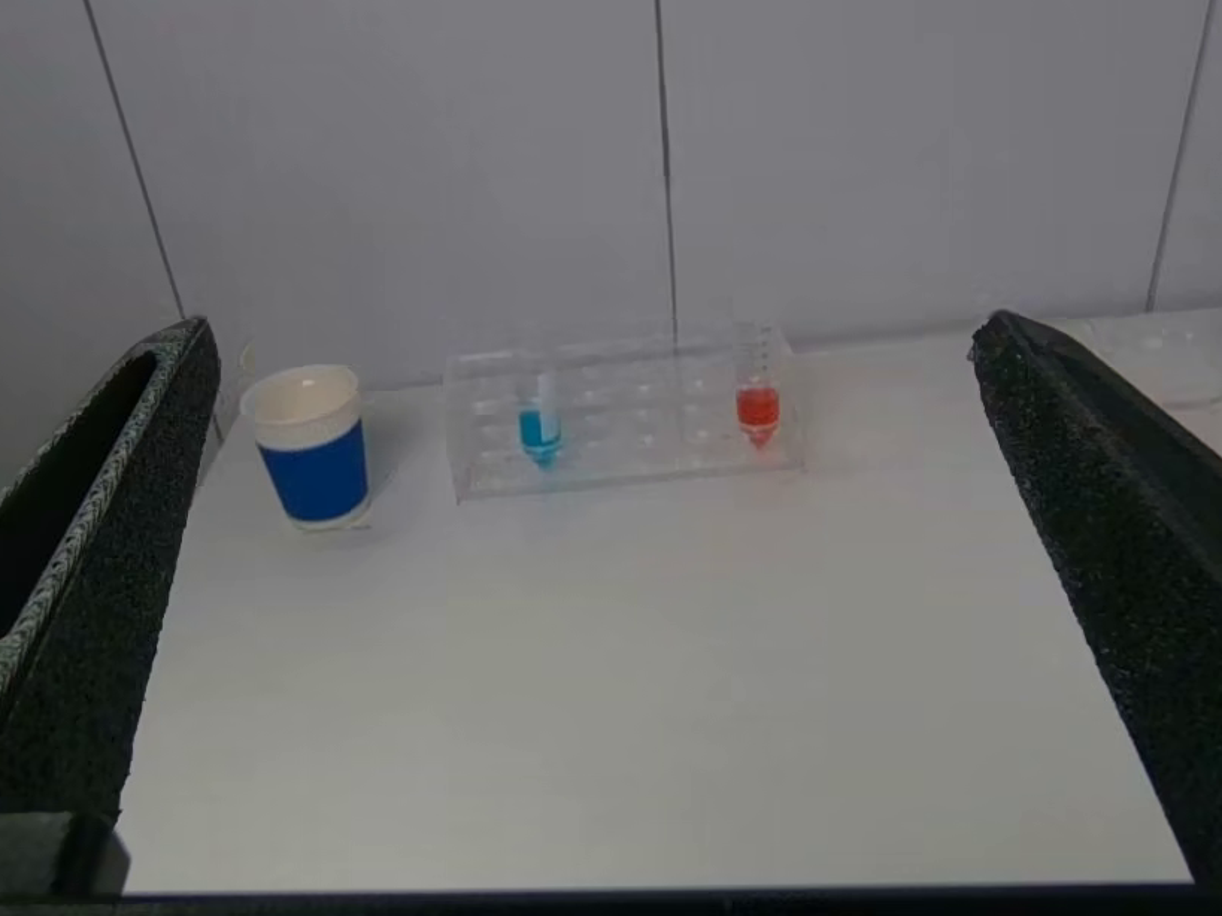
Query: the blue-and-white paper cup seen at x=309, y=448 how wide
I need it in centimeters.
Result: Approx. 6.6 cm
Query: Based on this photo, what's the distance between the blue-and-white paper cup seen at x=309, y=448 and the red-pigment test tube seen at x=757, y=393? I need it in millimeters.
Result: Approx. 292 mm
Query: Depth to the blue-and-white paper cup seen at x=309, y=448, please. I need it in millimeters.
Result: Approx. 606 mm
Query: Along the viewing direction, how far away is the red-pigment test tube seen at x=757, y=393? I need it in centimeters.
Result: Approx. 63.6 cm
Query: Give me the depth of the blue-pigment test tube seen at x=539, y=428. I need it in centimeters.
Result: Approx. 65.2 cm
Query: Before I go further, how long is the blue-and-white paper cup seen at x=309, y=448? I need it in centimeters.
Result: Approx. 10.9 cm
